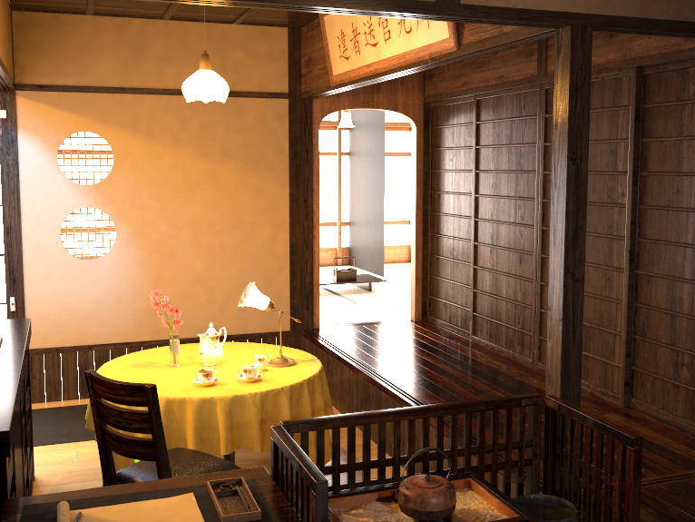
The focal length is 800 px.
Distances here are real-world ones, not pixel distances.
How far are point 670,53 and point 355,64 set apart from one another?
2077 millimetres

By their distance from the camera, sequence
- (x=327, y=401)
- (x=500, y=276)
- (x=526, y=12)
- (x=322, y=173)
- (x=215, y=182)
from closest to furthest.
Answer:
(x=526, y=12), (x=327, y=401), (x=500, y=276), (x=215, y=182), (x=322, y=173)

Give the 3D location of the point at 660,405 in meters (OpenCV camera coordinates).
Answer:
(1.79, 0.83, 4.60)

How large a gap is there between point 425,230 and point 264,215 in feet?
5.00

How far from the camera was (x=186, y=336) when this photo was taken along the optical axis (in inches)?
266

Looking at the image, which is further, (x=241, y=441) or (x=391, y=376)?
(x=391, y=376)

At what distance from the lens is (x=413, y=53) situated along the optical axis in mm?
4610

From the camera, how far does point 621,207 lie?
4.76 meters

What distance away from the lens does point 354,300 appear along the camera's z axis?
8670 mm

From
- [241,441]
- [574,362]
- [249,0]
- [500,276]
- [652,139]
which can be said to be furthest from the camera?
[500,276]

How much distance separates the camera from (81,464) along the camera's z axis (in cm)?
511

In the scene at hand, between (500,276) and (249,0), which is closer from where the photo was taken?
(249,0)

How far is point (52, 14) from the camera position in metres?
6.14

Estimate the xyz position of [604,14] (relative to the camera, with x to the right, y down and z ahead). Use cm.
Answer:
(105, -100, 326)

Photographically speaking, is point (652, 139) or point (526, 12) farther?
point (652, 139)

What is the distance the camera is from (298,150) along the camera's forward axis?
6899 mm

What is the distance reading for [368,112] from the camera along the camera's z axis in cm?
1071

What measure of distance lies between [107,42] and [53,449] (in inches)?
122

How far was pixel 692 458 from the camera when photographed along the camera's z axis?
13.0 feet

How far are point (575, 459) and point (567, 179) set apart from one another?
1.12 metres

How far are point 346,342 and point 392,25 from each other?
275 cm

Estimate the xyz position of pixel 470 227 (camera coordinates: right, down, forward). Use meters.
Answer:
(1.02, -0.28, 6.65)

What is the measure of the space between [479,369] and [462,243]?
1410 millimetres
